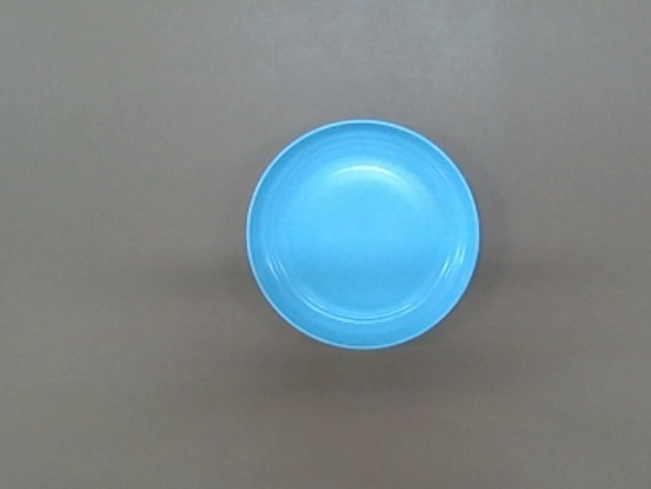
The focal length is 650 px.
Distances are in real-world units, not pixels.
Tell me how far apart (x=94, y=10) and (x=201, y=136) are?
135 millimetres

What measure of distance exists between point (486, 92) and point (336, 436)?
34.0 cm

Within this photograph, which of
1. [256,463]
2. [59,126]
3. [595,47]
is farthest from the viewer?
[256,463]

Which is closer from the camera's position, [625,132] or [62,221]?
[625,132]

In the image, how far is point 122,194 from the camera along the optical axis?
1.911ft

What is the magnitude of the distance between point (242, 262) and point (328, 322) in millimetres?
93

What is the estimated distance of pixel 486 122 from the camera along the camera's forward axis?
1.800ft

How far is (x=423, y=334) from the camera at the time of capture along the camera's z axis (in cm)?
58.5

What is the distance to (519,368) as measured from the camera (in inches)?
22.95

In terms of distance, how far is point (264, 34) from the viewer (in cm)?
54.9

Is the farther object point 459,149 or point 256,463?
point 256,463

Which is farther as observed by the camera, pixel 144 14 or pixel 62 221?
pixel 62 221

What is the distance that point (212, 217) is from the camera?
0.580m

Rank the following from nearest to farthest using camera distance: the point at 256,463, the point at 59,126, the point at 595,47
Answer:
the point at 595,47 → the point at 59,126 → the point at 256,463

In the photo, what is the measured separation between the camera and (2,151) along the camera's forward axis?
58.5cm

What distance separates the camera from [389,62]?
546 millimetres

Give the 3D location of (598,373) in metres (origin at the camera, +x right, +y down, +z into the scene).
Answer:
(0.251, 0.118, 0.578)

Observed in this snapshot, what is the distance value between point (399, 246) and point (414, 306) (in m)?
0.055

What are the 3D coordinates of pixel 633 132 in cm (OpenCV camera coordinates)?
(26.3, -9.5, 54.0)

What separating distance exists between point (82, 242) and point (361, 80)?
11.32 inches

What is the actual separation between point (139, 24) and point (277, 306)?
0.266 metres

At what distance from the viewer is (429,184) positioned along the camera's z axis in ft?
1.818

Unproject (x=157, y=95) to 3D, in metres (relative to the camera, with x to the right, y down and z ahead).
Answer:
(-0.143, -0.127, 0.565)
